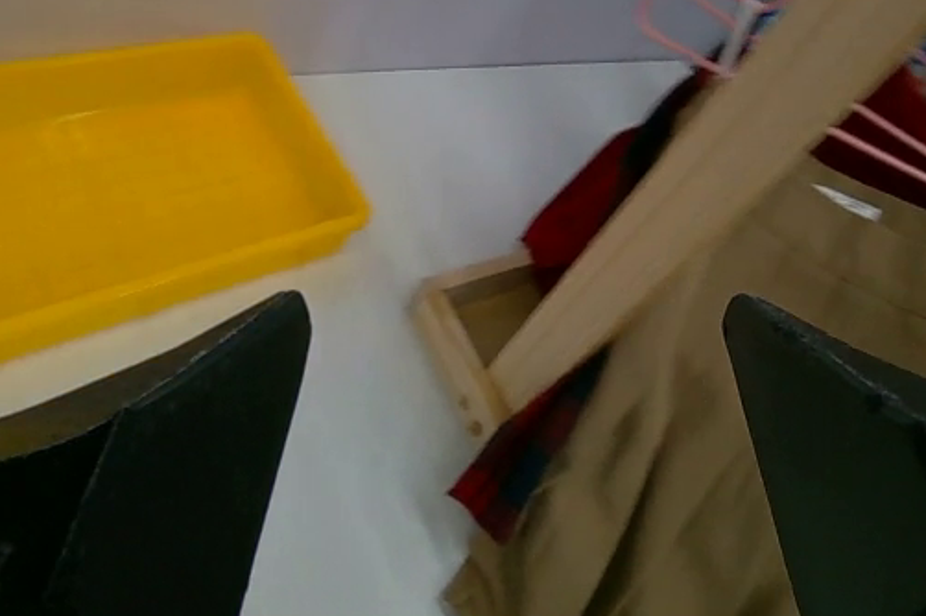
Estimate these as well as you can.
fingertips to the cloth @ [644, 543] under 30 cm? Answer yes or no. No
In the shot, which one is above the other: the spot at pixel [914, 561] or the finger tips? The finger tips
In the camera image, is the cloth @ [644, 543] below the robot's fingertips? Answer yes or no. Yes
